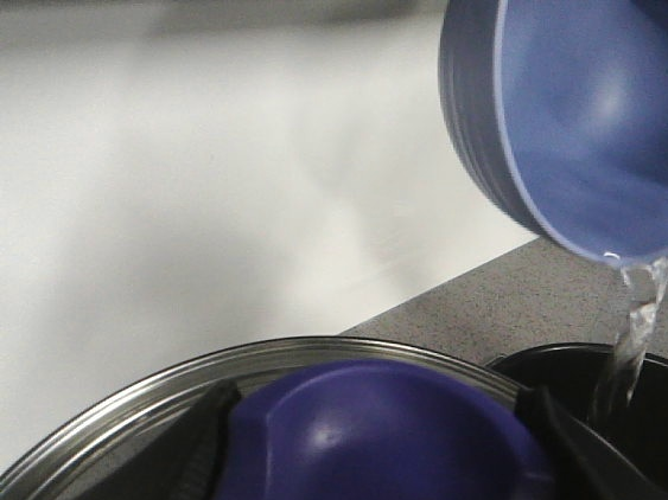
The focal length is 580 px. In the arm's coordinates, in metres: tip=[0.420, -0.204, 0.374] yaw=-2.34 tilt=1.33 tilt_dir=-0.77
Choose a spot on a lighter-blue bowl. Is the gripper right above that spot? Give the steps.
Lighter-blue bowl: pixel (605, 119)
Where the gripper would land: (378, 426)
Error right in the image ≈ 0.097 m
Error up in the image ≈ 0.167 m
Image right, in the arm's axes = (cos(yaw), sin(yaw)) = (cos(-2.34), sin(-2.34)) = (-0.696, -0.718)
Image up, in the arm's axes = (-sin(yaw), cos(yaw)) = (0.718, -0.696)
Move = error right * image right + error up * image up = 0.097 * (-0.696, -0.718) + 0.167 * (0.718, -0.696) = (0.052, -0.186) m
Goal = tip + move = (0.420, -0.204) + (0.052, -0.186) = (0.472, -0.390) m
Distance to move = sqrt(0.052^2 + (-0.186)^2) = 0.193 m
Lined up (within 0.02 m)? 0.193 >= 0.02, so no
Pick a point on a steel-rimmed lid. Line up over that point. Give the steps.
Steel-rimmed lid: pixel (239, 371)
Where the gripper would land: (378, 426)
Error right in the image ≈ -0.037 m
Error up in the image ≈ 0.044 m
Image right, in the arm's axes = (cos(yaw), sin(yaw)) = (cos(-2.34), sin(-2.34)) = (-0.696, -0.718)
Image up, in the arm's axes = (-sin(yaw), cos(yaw)) = (0.718, -0.696)
Move = error right * image right + error up * image up = -0.037 * (-0.696, -0.718) + 0.044 * (0.718, -0.696) = (0.057, -0.004) m
Goal = tip + move = (0.420, -0.204) + (0.057, -0.004) = (0.477, -0.208) m
Distance to move = sqrt(0.057^2 + (-0.004)^2) = 0.057 m
Already lined up (within 0.02 m)? 0.057 >= 0.02, so no
